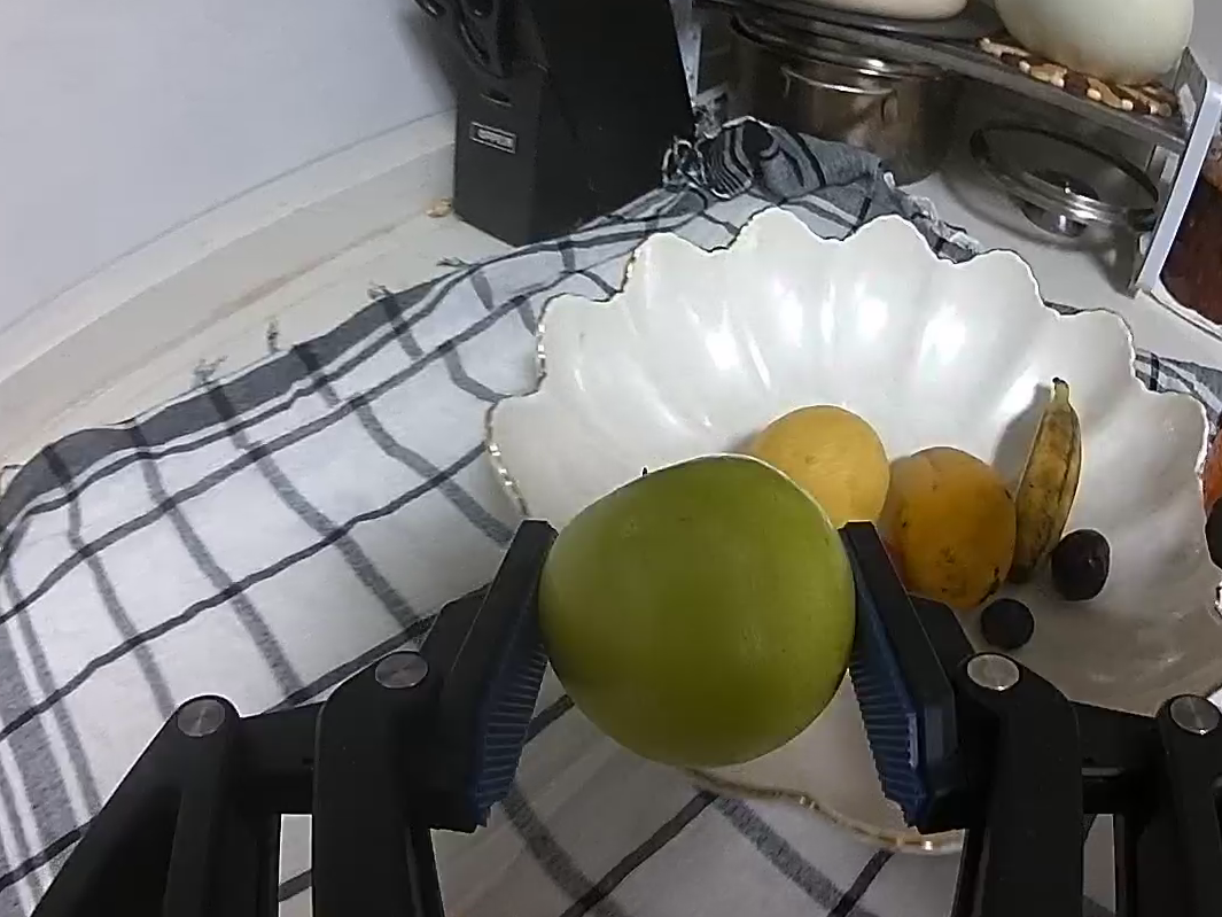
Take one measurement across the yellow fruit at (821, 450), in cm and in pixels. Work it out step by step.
Actual size ≈ 4.8 cm
Endpoints: (782, 416), (884, 504)
Apparent size = √((884 - 782)² + (504 - 416)²) = 135 px
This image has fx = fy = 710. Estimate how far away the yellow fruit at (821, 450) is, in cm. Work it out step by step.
Depth = focal length × actual size / apparent size = 710 × 4.8 / 135 = 25.2 cm
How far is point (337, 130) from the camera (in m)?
0.399
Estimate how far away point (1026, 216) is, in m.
0.523
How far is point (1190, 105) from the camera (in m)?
0.372
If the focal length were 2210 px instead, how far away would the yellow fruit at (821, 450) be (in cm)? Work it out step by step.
Depth = focal length × actual size / apparent size = 2210 × 4.8 / 135 = 78.6 cm
